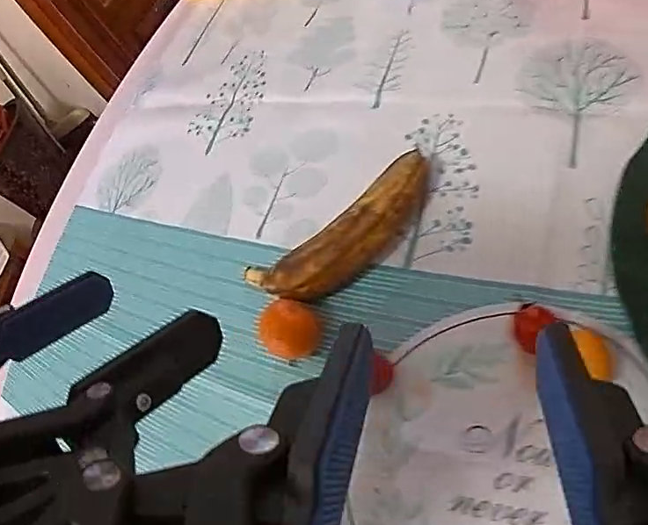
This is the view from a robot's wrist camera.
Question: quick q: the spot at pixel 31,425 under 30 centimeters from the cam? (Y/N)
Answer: Y

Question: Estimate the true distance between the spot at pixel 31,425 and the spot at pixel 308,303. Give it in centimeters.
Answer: 26.3

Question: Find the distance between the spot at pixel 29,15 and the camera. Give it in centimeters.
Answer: 113.5

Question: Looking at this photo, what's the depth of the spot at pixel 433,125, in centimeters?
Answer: 39.2

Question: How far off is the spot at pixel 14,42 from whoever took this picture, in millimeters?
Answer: 1331

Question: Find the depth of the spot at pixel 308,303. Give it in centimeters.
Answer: 37.5

